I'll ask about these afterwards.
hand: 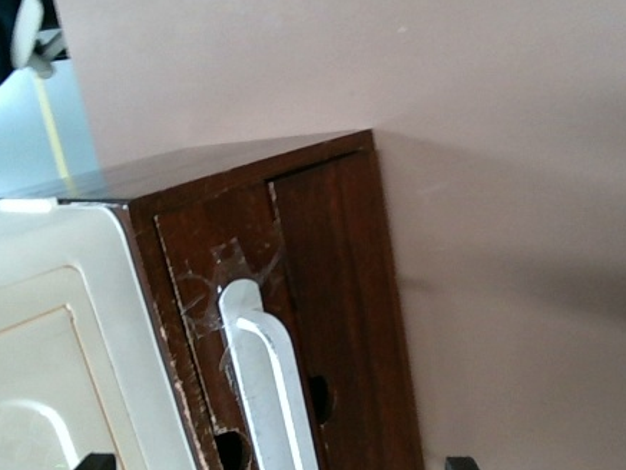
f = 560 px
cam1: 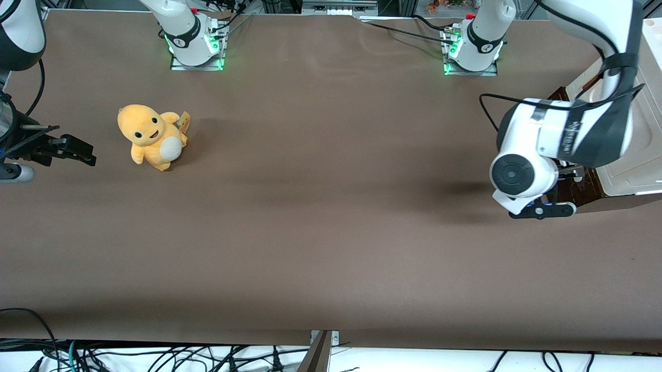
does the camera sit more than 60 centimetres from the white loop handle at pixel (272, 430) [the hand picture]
Nope.
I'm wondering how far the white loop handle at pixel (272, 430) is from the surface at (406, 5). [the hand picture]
29.4 centimetres.
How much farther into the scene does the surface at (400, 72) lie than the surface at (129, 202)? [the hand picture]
10.4 centimetres.
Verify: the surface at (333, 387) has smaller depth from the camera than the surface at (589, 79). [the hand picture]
Nope.
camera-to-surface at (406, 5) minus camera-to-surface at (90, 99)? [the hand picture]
-34.3 centimetres.
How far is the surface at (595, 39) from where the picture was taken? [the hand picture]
30.4 centimetres.
